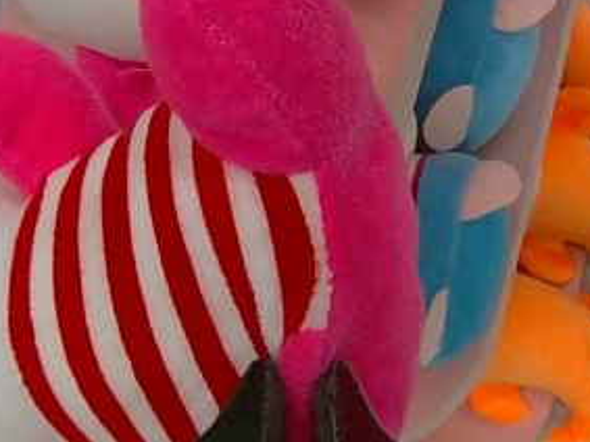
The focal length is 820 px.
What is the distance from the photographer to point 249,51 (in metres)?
0.130

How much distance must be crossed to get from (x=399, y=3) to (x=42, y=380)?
0.154m

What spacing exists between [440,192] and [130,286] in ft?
0.639

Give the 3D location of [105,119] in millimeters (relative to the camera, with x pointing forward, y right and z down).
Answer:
(191, -44, -23)

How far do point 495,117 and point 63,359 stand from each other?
0.855 ft

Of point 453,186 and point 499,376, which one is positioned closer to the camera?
point 453,186

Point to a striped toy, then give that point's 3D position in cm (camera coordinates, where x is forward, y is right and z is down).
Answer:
[151,278], at (15.1, -2.7, 1.1)

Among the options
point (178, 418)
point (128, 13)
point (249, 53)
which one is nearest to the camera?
point (249, 53)

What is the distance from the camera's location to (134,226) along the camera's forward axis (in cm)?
15.4

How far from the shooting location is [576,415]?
48.7 centimetres

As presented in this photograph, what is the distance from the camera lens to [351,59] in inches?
5.61

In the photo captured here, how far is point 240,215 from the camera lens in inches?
5.75

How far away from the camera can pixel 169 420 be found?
0.501 feet

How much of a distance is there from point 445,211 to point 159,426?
0.190 meters

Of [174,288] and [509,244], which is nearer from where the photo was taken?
[174,288]

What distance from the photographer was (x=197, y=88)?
5.32 inches

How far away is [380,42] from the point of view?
0.807 ft

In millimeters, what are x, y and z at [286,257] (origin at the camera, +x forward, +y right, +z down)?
(144, -2, 7)
